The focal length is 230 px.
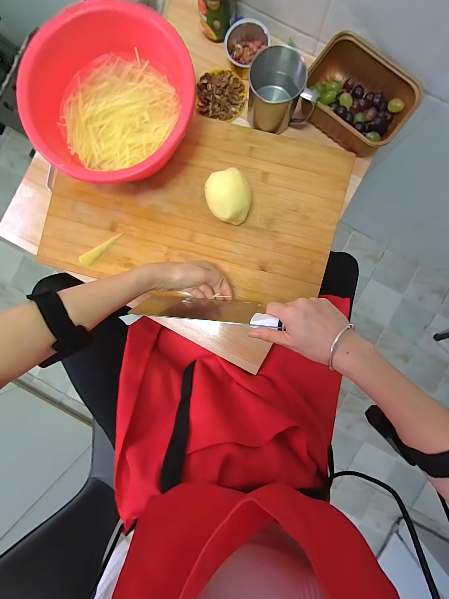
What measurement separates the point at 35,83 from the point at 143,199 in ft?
0.735

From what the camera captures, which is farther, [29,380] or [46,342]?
[29,380]

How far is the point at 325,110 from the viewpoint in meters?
0.406

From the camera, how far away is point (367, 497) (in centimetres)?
96.0

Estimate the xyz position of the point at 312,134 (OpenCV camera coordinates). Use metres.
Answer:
(0.167, -0.315, 0.445)

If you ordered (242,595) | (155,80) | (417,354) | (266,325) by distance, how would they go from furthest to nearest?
(417,354) > (155,80) > (266,325) > (242,595)

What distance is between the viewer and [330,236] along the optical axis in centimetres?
43.6

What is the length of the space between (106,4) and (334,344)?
59.9cm

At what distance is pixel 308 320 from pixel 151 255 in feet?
0.995

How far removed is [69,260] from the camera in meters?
0.432

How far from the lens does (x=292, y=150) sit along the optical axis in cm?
43.9

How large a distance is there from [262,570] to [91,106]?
0.673 m

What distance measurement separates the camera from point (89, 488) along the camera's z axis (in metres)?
0.502

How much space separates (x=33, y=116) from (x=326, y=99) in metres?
0.498

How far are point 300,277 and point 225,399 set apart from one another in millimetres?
255

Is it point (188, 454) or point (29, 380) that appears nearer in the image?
point (188, 454)

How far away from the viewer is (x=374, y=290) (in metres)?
0.942

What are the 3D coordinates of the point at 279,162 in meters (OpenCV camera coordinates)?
(0.103, -0.256, 0.437)

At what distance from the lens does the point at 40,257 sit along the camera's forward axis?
17.56 inches

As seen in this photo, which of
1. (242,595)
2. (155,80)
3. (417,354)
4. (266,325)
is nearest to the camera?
(242,595)

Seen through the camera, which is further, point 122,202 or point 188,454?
point 122,202

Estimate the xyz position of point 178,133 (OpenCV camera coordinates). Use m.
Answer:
(-0.069, -0.247, 0.348)

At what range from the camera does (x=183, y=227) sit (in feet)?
1.441
